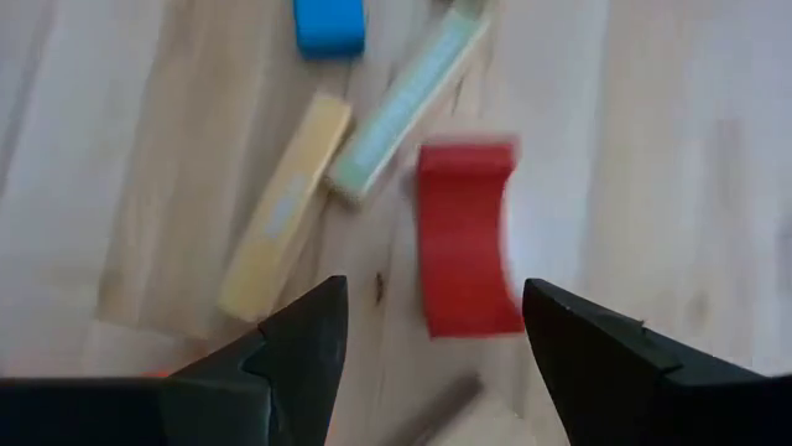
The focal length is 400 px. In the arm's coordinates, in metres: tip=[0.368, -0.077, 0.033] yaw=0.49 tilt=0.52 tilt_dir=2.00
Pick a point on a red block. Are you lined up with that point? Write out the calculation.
Red block: at (464, 236)
Going straight down, the gripper lands at: (431, 293)
Error right in the image ≈ 0.012 m
Error up in the image ≈ 0.020 m
Image right, in the arm's axes = (cos(yaw), sin(yaw)) = (cos(0.49), sin(0.49)) = (0.882, 0.471)
Image up, in the arm's axes = (-sin(yaw), cos(yaw)) = (-0.471, 0.882)
Move = error right × image right + error up × image up = 0.012 × (0.882, 0.471) + 0.020 × (-0.471, 0.882) = (0.001, 0.023) m
Target = tip + move = (0.368, -0.077) + (0.001, 0.023) = (0.369, -0.054) m
Length of the move = √(0.001² + 0.023²) = 0.023 m
Lined up (within 0.02 m)? 0.023 ≥ 0.02, so no
